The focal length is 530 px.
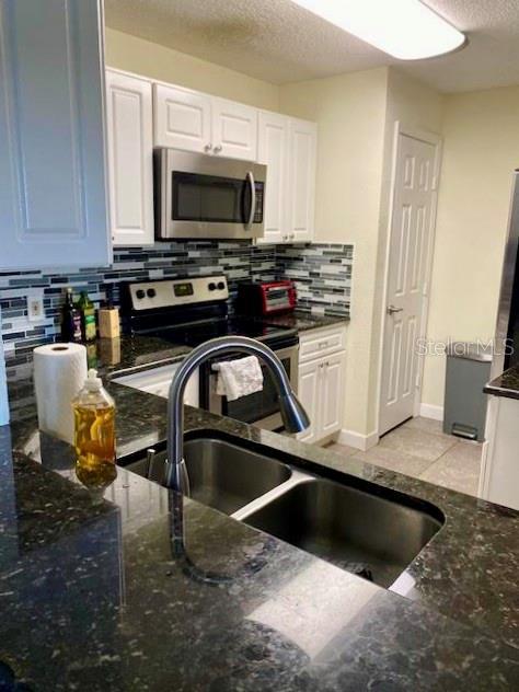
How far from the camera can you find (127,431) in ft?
4.69

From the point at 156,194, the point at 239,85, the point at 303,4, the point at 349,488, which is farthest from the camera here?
the point at 239,85

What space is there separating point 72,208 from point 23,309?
133 cm

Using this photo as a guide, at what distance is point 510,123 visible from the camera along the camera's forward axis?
3627 millimetres

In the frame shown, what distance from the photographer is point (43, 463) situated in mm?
1147

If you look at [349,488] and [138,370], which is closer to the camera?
[349,488]

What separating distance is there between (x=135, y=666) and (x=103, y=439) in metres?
0.57

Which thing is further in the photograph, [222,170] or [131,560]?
[222,170]

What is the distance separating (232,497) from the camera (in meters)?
1.44

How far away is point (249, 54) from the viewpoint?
9.60ft

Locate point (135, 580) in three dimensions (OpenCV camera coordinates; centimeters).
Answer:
(-18, 34, 76)

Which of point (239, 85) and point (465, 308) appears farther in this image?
point (465, 308)

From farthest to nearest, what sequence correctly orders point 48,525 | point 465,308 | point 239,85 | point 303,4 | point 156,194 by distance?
point 465,308
point 239,85
point 156,194
point 303,4
point 48,525

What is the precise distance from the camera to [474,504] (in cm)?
108

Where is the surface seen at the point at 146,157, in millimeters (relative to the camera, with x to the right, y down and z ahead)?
(-544, -907, 2531)

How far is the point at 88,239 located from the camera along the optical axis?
4.53 feet

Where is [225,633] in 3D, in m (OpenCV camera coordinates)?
(-0.04, 0.36, 0.66)

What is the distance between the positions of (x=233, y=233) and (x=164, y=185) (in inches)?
20.7

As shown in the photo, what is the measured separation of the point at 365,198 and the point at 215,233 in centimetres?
111

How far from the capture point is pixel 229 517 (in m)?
0.98

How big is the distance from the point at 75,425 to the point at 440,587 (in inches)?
31.5

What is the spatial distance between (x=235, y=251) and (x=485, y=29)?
1.85 metres

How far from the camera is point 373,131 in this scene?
10.7ft
